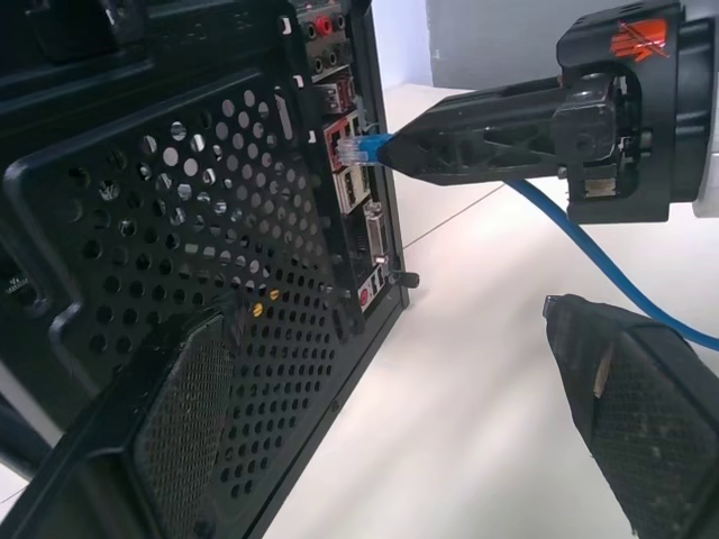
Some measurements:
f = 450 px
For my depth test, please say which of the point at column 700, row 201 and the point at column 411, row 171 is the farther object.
point at column 411, row 171
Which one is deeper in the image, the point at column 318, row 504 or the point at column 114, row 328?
point at column 318, row 504
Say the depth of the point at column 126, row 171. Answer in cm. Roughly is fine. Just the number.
11
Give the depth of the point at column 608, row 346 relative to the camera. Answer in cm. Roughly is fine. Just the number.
8
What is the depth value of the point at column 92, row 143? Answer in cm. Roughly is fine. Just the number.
10
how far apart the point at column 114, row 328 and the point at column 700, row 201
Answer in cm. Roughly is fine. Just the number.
17
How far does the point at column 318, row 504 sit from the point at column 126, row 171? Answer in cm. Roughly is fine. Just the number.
16
